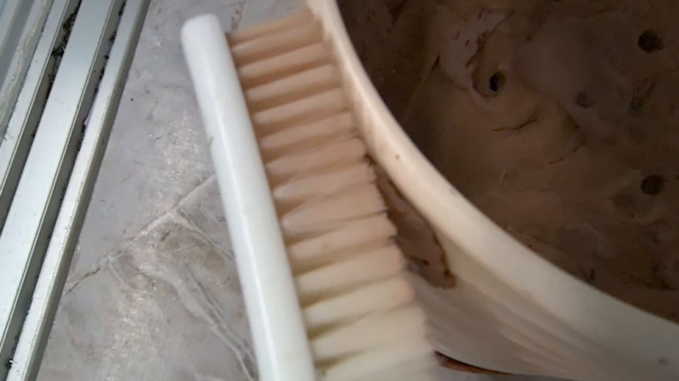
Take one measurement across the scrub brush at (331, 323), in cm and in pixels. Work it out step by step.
True span ~ 3.0 cm
Edges: (252, 334), (421, 311)
Apparent span = sqrt((421 - 252)**2 + (334 - 311)**2) = 171 px
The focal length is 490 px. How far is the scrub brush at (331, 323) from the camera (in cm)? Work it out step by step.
Distance from the camera = focal length * true span / apparent span = 490 * 3.0 / 171 = 8.6 cm
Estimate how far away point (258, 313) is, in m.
0.082
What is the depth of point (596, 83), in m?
0.160
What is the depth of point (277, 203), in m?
0.093
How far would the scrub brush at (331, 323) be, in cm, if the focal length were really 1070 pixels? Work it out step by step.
Distance from the camera = focal length * true span / apparent span = 1070 * 3.0 / 171 = 18.8 cm
